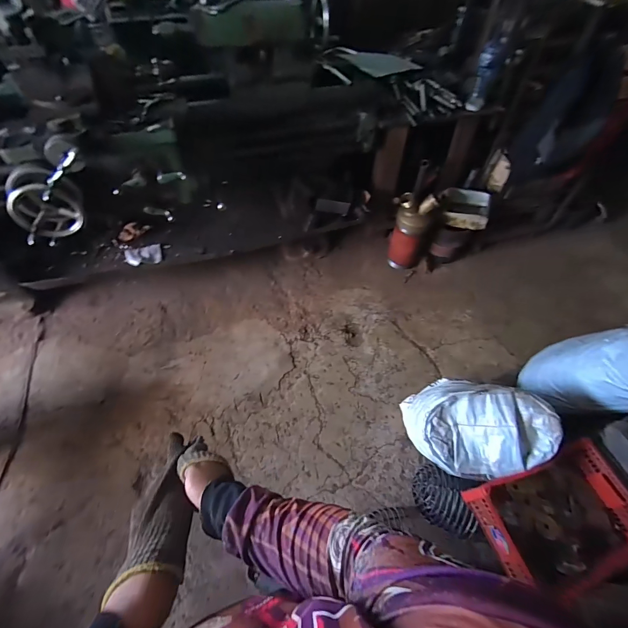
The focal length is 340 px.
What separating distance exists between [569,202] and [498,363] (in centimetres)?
104.8

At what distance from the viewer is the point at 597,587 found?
905 millimetres

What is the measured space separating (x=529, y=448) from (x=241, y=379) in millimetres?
1115

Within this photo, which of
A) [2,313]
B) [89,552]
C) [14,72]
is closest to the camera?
[14,72]

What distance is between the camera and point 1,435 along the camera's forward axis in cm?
136.4

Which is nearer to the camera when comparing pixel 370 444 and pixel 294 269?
pixel 370 444

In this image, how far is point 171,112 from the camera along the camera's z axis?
116.6 cm

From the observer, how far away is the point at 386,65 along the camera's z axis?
1713mm

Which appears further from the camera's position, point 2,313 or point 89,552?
point 2,313

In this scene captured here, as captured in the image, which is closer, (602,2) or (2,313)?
(602,2)

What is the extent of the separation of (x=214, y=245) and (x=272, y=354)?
623mm

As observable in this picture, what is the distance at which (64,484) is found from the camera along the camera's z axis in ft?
4.23

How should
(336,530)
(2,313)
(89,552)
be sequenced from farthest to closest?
(2,313) > (89,552) > (336,530)

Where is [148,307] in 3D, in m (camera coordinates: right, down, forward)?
(-0.835, -0.034, 1.736)

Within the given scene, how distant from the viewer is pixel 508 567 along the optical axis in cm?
103.2

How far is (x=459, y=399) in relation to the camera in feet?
3.72

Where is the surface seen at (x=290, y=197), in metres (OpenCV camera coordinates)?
(-0.111, -0.554, 1.642)

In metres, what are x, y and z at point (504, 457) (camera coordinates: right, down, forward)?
(0.597, 0.450, 1.082)

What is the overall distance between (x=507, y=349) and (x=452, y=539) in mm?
886

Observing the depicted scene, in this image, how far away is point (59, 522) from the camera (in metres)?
1.21

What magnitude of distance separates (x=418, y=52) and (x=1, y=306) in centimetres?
245.9

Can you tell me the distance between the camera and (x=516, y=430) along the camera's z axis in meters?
1.08

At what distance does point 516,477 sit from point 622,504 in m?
0.33
